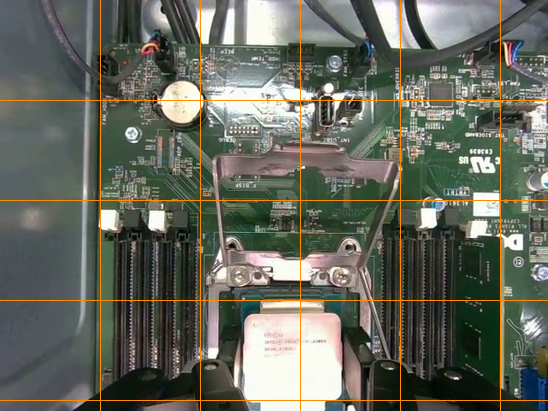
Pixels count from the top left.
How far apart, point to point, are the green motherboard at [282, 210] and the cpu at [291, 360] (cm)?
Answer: The 3D distance between the green motherboard at [282, 210] and the cpu at [291, 360] comes to 6.6 centimetres.
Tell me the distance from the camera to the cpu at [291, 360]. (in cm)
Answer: The distance between the lens and the cpu at [291, 360] is 14.4 centimetres.
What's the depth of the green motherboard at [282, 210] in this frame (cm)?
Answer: In camera coordinates, the green motherboard at [282, 210] has a depth of 16.0 centimetres.
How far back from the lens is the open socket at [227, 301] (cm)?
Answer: The open socket at [227, 301] is at a depth of 15.7 centimetres.
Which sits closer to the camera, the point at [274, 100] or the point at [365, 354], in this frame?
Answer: Comparing the point at [274, 100] and the point at [365, 354], the smaller distance from the camera belongs to the point at [365, 354].
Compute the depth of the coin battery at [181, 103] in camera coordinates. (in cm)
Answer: The depth at the coin battery at [181, 103] is 15.4 centimetres.
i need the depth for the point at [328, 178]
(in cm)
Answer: The distance between the camera and the point at [328, 178] comes out to 16.1 centimetres.
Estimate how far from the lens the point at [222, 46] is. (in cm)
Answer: The point at [222, 46] is at a depth of 16.1 centimetres.
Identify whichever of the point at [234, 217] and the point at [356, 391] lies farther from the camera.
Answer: Of the point at [234, 217] and the point at [356, 391], the one farther from the camera is the point at [234, 217].
